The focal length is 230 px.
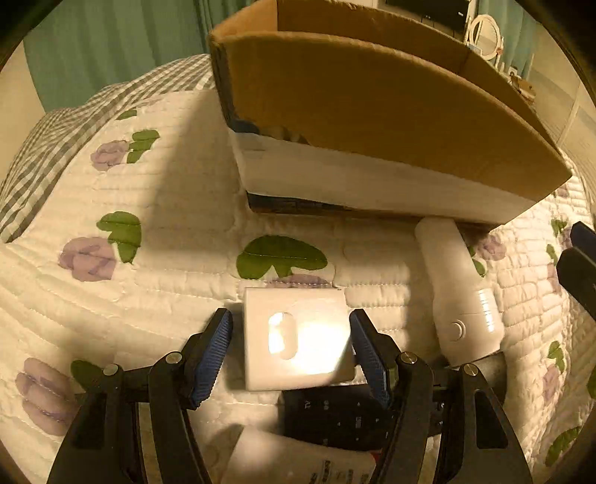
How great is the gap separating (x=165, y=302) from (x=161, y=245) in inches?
1.41

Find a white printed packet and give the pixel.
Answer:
(298, 461)

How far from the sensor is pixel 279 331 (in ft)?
0.318

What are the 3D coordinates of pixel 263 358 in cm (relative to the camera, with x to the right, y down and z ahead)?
(-1.1, 4.4, 9.1)

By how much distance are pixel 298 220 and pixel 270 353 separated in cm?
8.4

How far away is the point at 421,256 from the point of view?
0.457 ft

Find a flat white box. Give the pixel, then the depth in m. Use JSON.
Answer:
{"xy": [298, 334], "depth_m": 0.097}

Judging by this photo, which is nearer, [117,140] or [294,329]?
[294,329]

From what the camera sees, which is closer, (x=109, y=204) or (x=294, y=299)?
(x=294, y=299)

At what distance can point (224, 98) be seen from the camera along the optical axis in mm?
63

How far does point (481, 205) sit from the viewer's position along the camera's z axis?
10.4cm

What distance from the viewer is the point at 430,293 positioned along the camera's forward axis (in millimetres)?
129

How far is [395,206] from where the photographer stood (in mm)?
115

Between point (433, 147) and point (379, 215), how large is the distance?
0.066 metres

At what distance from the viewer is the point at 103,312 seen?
0.298ft

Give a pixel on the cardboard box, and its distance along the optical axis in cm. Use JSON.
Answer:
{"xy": [373, 111], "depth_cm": 6.2}

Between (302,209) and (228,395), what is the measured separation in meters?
0.110

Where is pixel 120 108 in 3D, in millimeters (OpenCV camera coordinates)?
(-207, -181, 180)

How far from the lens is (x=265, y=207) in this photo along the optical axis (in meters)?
0.135

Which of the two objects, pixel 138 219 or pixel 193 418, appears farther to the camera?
pixel 138 219
